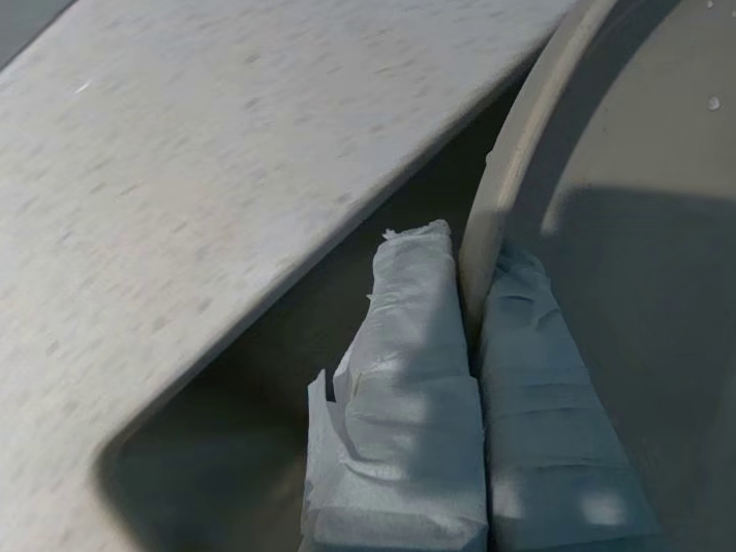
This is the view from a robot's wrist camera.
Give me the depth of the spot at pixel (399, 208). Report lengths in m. ~0.29m
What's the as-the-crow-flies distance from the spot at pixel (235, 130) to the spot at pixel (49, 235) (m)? ~0.09m
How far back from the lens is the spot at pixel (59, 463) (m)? ~0.25m
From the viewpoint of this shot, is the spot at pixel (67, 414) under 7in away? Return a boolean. false
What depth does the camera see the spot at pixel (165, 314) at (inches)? ~10in
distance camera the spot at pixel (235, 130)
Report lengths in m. ~0.28m
